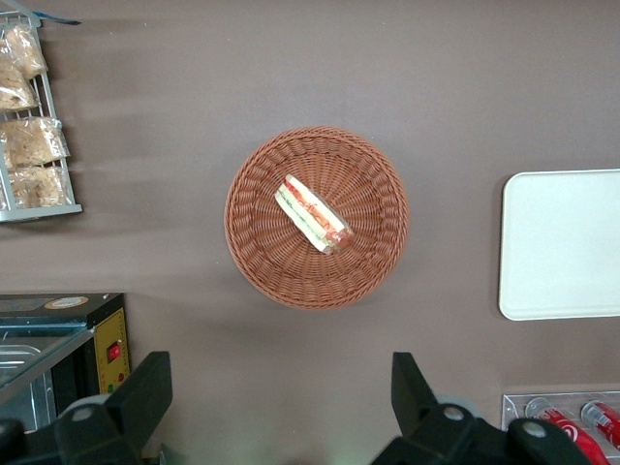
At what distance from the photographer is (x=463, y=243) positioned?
0.636m

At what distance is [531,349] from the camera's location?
66.7cm

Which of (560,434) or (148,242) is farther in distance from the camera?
(148,242)

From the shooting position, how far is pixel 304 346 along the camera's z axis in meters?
0.655

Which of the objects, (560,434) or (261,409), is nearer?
(560,434)

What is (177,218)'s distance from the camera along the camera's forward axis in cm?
62.0

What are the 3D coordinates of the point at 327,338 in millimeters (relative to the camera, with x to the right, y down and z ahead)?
(26, 176, 654)

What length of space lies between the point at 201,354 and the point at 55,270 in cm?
28.2

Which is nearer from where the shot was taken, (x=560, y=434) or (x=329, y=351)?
(x=560, y=434)

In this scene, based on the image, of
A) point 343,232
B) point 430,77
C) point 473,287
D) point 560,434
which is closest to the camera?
point 560,434

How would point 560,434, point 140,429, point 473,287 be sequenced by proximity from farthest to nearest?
point 473,287, point 140,429, point 560,434

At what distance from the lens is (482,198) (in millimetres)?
623

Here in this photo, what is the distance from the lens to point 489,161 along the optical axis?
614 millimetres

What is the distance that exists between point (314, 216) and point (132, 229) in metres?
0.310

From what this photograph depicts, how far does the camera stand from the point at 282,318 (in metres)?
0.647

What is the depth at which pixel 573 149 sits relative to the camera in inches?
24.13

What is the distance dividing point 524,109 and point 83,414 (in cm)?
69.2

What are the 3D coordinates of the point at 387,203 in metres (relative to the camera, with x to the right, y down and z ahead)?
(0.115, -0.052, 0.582)

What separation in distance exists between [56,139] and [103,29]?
18.3 cm

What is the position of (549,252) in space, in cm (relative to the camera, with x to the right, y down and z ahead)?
(40.3, 2.5, 63.6)

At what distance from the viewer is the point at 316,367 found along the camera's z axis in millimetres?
661

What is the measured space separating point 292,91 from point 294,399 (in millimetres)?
526

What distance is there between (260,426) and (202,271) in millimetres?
301
